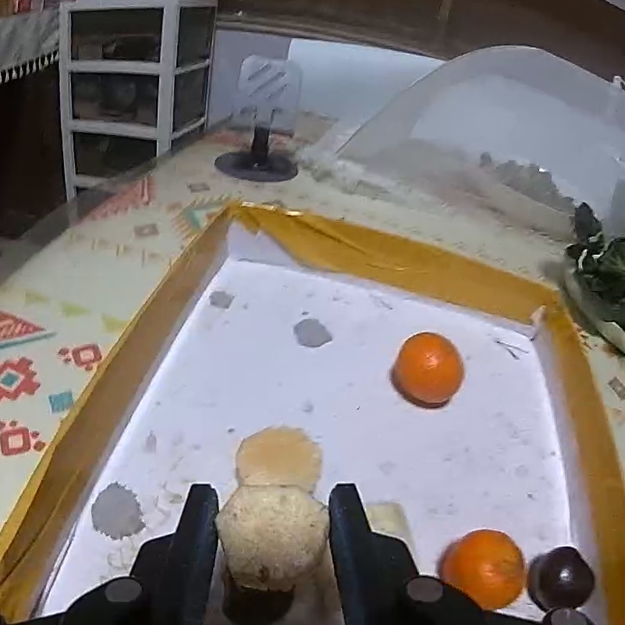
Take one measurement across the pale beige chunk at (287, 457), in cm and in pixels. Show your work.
Actual size ≈ 3.3 cm
Opposite edges: (237, 452), (320, 461)
Size in pixels = √((320 - 237)² + (461 - 452)²) = 83 px
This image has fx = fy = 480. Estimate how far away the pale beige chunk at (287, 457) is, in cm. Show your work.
Distance from the camera = focal length × actual size / size in pixels = 480 × 3.3 / 83 = 19.1 cm
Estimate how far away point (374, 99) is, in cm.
78.9
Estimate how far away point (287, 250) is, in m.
0.307
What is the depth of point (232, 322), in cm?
27.2
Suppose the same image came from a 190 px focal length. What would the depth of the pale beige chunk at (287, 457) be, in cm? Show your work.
Distance from the camera = focal length × actual size / size in pixels = 190 × 3.3 / 83 = 7.6 cm
